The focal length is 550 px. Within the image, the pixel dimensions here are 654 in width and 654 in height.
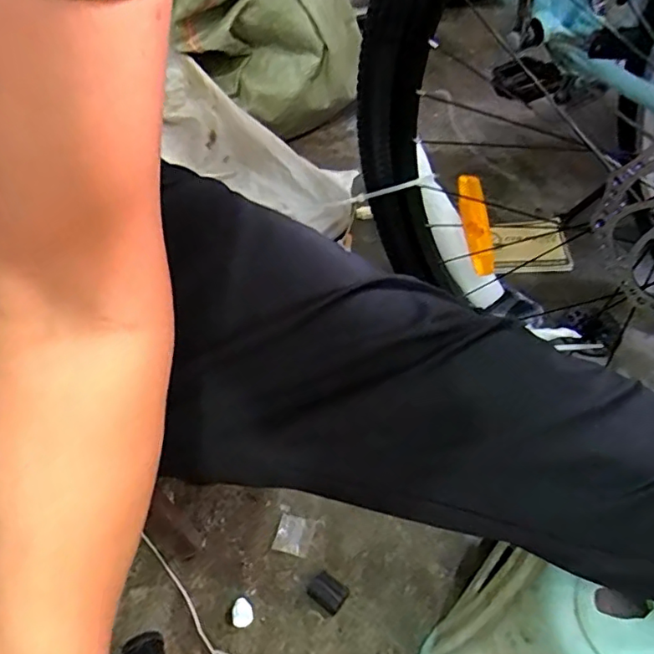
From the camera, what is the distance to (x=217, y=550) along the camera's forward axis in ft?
1.915

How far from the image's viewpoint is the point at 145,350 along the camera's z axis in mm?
246

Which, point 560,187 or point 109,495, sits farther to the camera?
point 560,187

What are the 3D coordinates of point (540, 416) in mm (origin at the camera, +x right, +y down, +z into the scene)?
(110, 46, 282)

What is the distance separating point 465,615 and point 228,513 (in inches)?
10.88

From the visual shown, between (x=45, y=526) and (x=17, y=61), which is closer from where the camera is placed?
(x=17, y=61)

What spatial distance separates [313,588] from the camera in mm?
542

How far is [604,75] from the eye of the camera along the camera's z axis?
647 millimetres

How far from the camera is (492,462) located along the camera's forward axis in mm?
294

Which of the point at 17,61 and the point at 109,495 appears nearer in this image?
the point at 17,61

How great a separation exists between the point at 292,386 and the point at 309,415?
0.019m

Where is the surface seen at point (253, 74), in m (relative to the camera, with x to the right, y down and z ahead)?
(-0.118, -0.408, 0.884)

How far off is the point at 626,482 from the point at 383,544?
0.340 metres

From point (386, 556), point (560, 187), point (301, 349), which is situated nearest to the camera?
point (301, 349)

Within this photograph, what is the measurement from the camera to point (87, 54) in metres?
0.173

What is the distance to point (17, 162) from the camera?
0.185 metres

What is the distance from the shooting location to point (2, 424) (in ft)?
0.774

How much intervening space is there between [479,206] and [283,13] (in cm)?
54.4

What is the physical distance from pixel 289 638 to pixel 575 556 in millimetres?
329

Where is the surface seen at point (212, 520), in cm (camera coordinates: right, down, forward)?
(-12.5, 21.2, 59.9)

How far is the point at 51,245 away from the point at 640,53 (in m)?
0.629

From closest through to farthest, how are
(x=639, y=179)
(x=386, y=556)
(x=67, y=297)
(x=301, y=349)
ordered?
(x=67, y=297), (x=301, y=349), (x=639, y=179), (x=386, y=556)

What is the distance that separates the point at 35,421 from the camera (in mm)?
232
